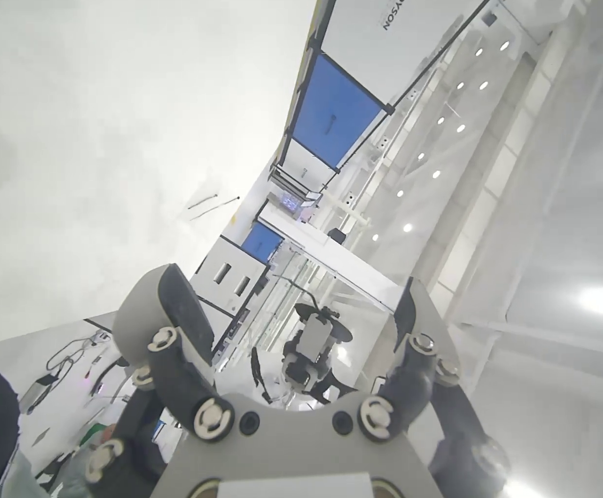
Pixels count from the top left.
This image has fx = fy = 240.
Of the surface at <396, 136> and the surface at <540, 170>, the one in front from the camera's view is the surface at <540, 170>.
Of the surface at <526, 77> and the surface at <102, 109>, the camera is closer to the surface at <102, 109>.
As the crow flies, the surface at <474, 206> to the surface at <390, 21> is 2.54 m.
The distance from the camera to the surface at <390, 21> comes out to 1.65 m.
